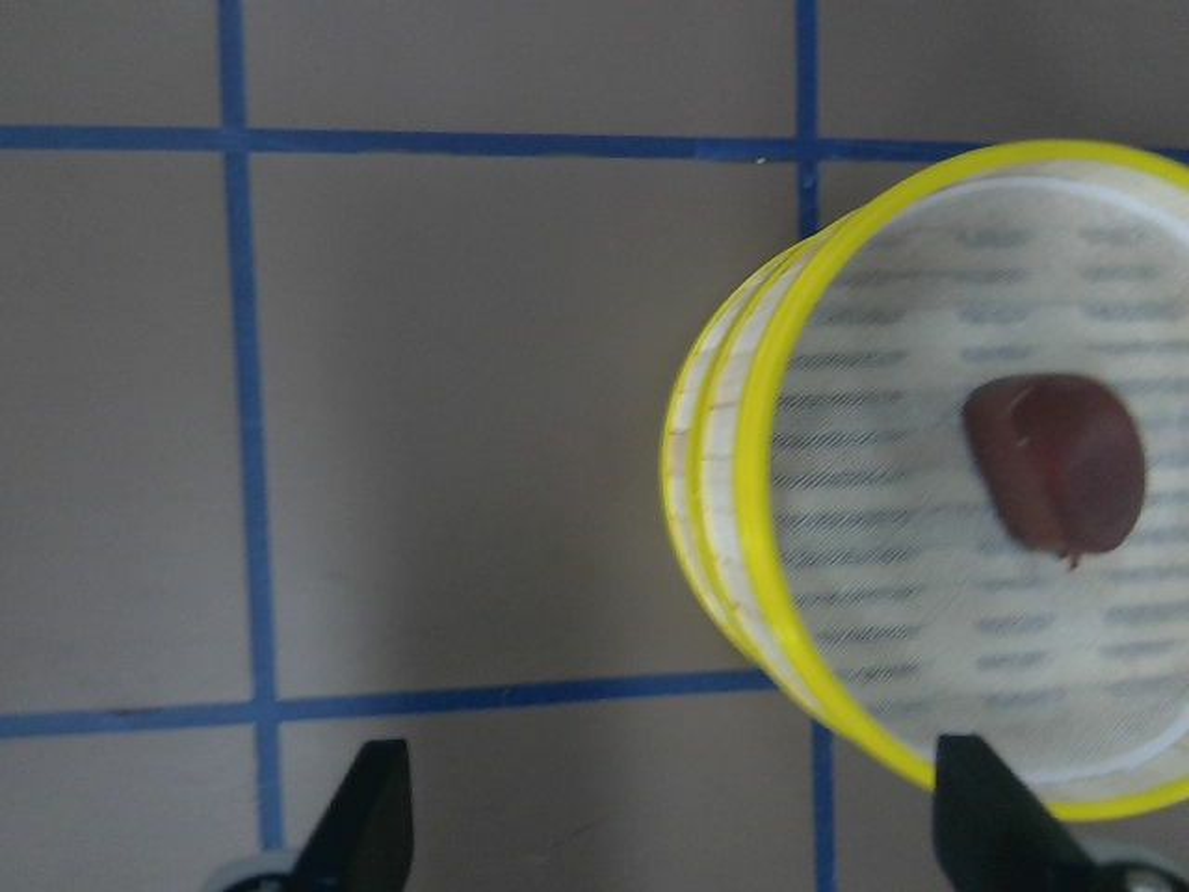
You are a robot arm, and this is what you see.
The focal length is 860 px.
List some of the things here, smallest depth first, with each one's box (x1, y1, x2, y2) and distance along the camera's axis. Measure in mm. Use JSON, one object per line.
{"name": "yellow rimmed white basket", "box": [661, 141, 1189, 820], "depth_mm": 307}
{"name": "dark red object", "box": [964, 374, 1146, 565], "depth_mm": 308}

